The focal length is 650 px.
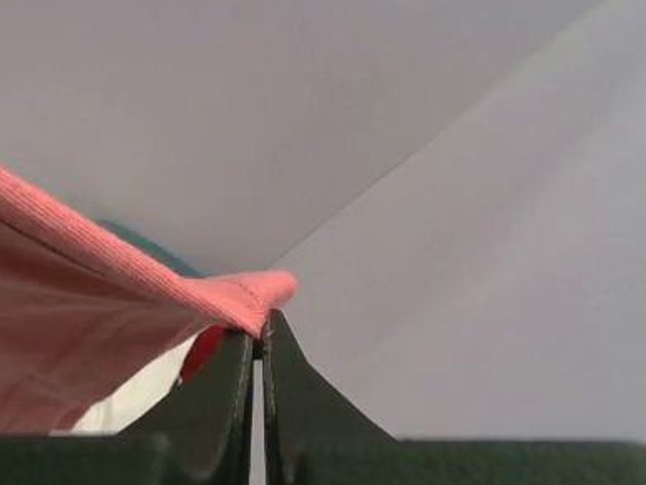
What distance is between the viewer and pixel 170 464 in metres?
0.038

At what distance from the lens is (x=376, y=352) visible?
2.012 feet

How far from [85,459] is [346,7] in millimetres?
664

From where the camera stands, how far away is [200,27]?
66.0 cm

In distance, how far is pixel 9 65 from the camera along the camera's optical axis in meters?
0.682

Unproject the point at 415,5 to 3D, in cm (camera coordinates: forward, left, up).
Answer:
(64.9, -9.1, 23.3)

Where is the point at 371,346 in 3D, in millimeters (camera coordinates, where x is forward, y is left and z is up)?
(622, -44, -98)

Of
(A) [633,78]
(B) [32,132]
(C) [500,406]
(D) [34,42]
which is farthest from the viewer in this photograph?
(B) [32,132]

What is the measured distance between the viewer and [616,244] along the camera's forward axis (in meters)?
0.485

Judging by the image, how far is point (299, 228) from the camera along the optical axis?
2.752 feet

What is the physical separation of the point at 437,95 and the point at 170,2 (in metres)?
0.297

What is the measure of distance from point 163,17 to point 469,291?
1.322 feet

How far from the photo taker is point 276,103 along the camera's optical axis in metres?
0.720

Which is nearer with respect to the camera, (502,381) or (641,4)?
(502,381)

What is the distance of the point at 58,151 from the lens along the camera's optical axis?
75.9cm

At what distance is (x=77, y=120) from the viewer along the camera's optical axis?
2.393 ft

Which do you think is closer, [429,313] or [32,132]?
[429,313]

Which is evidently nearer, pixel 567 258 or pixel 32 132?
pixel 567 258

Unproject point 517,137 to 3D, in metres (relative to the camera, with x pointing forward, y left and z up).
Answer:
(0.628, -0.181, 0.099)

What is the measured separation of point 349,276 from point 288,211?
15.3 centimetres

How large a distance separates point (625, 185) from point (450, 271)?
159mm

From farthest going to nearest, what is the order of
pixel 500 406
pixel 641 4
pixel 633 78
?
pixel 641 4 → pixel 633 78 → pixel 500 406

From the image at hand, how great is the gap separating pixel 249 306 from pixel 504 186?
50.6 centimetres
